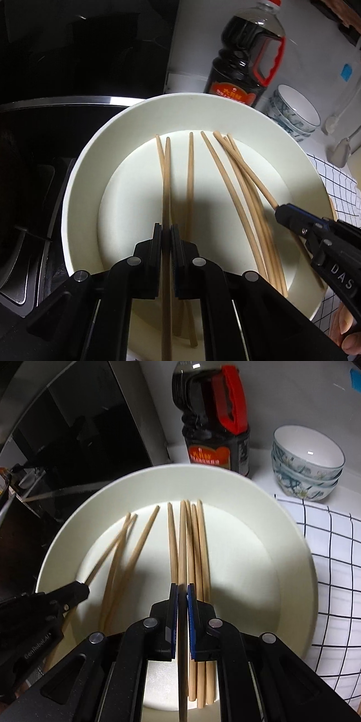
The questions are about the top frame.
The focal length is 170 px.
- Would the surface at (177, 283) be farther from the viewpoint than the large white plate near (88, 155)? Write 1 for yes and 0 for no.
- 0
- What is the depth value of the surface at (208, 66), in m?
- 0.289 m
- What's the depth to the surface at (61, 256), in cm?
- 13.9 cm
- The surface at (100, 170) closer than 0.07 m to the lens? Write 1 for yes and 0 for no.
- 0
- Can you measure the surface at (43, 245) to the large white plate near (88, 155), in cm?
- 12.2 cm
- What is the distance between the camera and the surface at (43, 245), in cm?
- 13.6 cm
